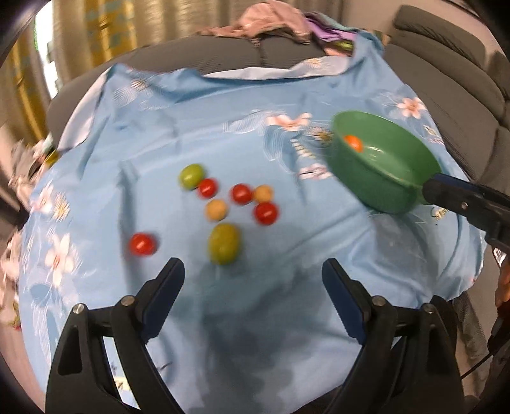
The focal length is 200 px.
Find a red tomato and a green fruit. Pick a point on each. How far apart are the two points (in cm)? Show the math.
Red tomato: pixel (264, 211), depth ≈ 22.2 cm
Green fruit: pixel (225, 236), depth ≈ 19.1 cm
Gap in the image plane ≈ 4.6 cm
Depth gap = 22.2 − 19.1 = 3.1 cm
Total distance = √(gap in the image plane² + depth gap²) = √(4.6² + 3.1²) = 5.5 cm
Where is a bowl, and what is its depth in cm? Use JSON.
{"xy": [386, 175], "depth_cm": 18.3}
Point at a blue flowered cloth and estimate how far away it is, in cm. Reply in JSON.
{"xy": [254, 337], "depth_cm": 14.9}
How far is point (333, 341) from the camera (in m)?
0.141
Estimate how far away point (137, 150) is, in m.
0.288
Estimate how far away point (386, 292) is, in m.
0.171
